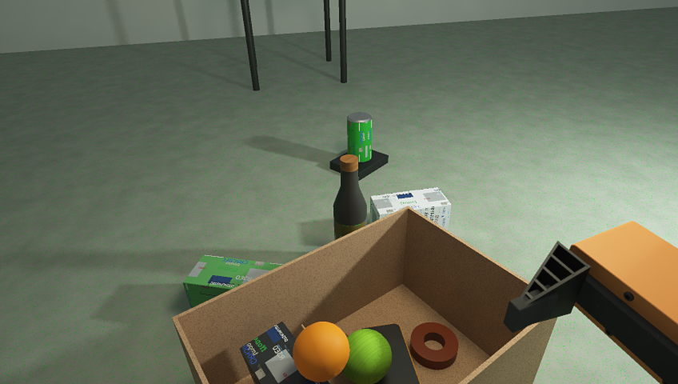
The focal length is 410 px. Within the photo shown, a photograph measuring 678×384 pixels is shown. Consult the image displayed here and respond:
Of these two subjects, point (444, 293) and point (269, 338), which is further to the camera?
point (444, 293)

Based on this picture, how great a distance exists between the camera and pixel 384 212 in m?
0.790

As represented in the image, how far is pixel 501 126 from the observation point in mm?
1342

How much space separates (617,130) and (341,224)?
1.071 meters

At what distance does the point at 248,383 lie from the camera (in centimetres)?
58.6

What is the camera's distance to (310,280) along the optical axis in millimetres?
590

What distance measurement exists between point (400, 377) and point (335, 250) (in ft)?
0.656

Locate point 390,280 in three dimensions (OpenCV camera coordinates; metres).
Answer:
(0.090, 0.155, 0.716)

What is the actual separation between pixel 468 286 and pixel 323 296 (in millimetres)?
217

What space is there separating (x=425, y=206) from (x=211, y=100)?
1150 mm

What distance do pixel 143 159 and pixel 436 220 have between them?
879 millimetres

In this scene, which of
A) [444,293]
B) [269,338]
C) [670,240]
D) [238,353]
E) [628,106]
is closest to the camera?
[269,338]

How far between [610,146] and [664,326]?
119.5 cm

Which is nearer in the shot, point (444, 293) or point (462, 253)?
point (462, 253)

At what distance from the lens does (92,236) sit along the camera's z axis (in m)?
0.897

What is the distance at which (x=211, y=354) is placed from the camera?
1.756 feet

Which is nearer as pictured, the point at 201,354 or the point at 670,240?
the point at 201,354

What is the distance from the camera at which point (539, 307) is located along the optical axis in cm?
22.7

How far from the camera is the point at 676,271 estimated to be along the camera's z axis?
0.222 m

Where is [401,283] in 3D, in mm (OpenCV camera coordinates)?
(114, 167, 743)

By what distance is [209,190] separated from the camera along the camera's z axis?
3.434 ft

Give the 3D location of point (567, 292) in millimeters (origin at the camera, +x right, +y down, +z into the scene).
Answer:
(131, 58, 235)

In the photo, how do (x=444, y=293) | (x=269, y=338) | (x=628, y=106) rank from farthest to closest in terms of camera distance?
(x=628, y=106)
(x=444, y=293)
(x=269, y=338)
